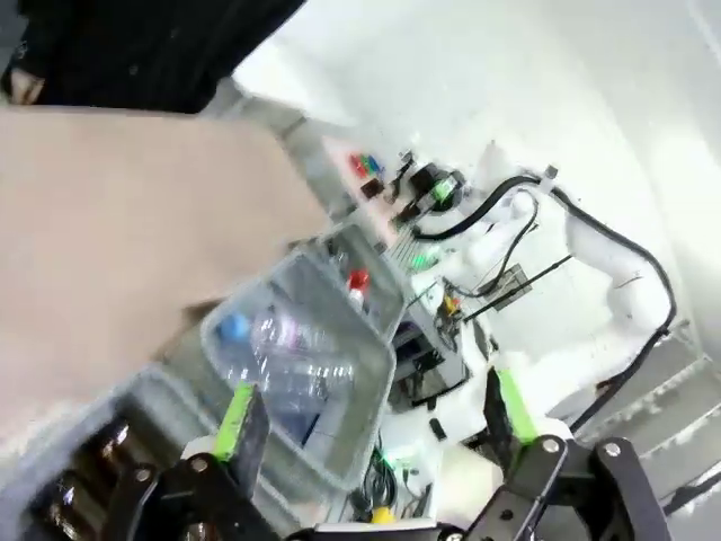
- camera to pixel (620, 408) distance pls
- 266.0 cm
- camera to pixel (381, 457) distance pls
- 84.4 cm
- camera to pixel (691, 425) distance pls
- 211.1 cm
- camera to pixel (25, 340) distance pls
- 25.3 cm
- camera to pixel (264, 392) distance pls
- 48.1 cm
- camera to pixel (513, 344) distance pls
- 309.5 cm
